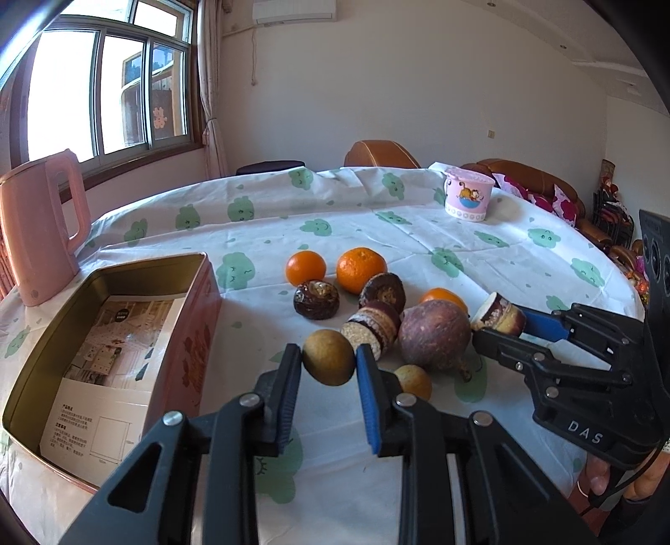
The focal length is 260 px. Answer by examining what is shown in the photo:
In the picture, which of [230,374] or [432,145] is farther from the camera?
[432,145]

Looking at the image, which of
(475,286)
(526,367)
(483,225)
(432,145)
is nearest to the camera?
(526,367)

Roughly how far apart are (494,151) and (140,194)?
3283 millimetres

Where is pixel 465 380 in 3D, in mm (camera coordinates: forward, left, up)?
(146, -93, -63)

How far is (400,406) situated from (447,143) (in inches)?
111.06

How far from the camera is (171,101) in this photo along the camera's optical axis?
4.598 feet

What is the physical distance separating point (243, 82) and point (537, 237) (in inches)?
103.55

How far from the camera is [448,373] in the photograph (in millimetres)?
154

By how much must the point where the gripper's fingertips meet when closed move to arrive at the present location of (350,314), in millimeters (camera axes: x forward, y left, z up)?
(77, -18, 12)

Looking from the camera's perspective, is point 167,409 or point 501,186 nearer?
point 167,409

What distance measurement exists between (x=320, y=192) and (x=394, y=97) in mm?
2304

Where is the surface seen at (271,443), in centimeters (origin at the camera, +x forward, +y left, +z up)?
(6.3, 1.6, -4.6)

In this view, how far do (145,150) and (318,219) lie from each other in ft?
5.531

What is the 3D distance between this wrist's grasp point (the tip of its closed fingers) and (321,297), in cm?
7.1

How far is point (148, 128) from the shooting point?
3.837ft

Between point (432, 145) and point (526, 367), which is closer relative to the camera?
point (526, 367)

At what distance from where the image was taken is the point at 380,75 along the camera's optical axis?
69.58 inches

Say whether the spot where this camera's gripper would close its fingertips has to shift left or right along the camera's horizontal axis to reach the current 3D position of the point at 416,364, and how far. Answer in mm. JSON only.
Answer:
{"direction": "right", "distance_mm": 53}

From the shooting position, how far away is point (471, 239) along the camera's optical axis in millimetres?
341

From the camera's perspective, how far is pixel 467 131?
6.643 feet

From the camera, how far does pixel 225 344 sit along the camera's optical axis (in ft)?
0.582

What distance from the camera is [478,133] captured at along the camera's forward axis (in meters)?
2.022

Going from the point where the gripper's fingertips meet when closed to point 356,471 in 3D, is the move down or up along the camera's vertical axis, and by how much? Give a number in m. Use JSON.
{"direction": "down", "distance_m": 0.059}

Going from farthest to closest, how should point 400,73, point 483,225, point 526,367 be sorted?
point 400,73
point 483,225
point 526,367

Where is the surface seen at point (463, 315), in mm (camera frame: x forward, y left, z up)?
(139, -82, -17)

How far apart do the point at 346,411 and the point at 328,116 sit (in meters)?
2.526

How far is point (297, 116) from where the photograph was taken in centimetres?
201.8
